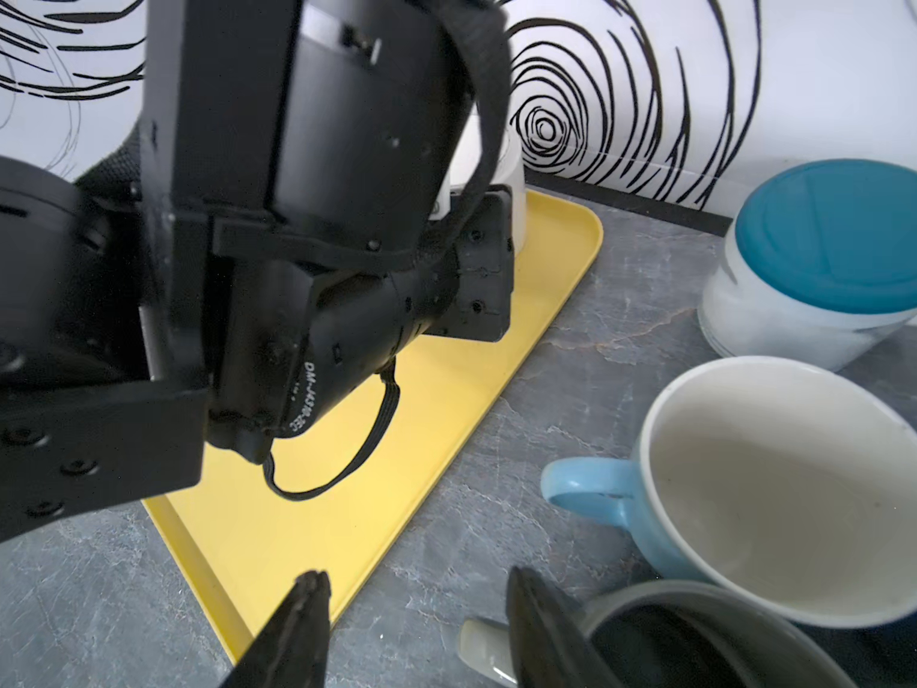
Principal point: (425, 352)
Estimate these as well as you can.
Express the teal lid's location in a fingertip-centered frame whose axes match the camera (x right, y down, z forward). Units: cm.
[20.2, -10.2, 8.9]
